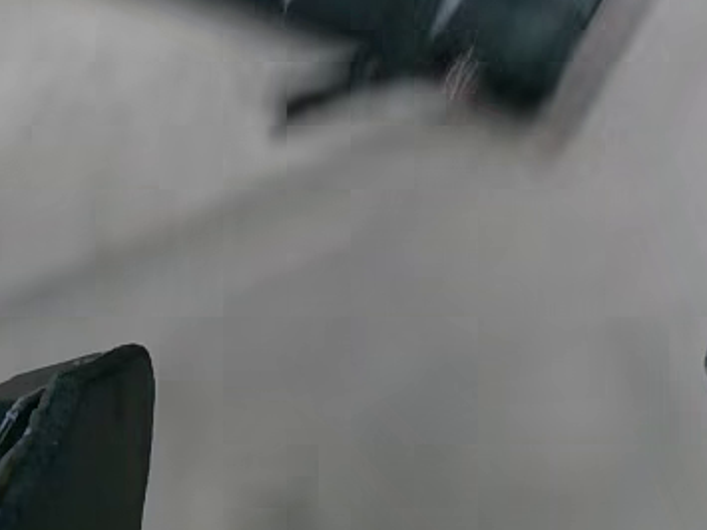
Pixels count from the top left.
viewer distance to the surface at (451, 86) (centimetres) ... 18
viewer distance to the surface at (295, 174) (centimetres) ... 17
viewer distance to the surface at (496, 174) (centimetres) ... 17
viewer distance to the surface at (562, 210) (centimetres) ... 16
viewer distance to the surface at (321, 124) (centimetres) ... 18
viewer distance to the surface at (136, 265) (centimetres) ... 16
